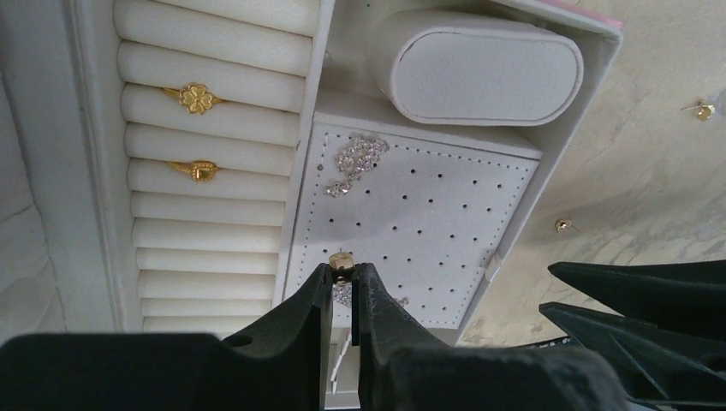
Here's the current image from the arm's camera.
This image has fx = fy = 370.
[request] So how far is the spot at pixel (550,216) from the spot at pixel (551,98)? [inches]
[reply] 6.9 in
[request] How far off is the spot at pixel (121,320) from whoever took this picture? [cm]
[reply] 15.8 cm
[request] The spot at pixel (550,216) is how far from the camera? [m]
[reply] 0.285 m
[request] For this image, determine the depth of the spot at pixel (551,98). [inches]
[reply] 5.2 in
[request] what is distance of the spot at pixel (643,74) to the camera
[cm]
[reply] 23.2 cm
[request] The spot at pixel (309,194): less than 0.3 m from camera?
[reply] Yep
